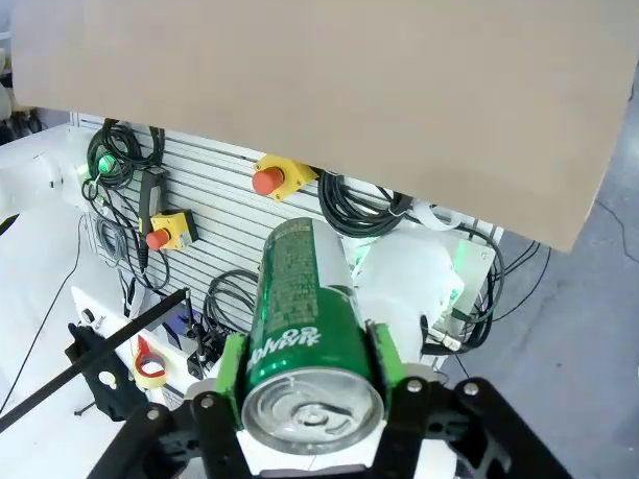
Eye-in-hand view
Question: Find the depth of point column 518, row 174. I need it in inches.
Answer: 14.0 in.

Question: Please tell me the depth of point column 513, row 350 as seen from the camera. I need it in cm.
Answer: 149.5 cm or so.

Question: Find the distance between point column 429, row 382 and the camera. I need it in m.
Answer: 0.109 m, roughly.

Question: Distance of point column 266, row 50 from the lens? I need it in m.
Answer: That's 0.410 m.

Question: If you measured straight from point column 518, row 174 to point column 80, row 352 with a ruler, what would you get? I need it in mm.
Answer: It's about 1260 mm.

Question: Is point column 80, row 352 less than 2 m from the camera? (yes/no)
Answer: yes

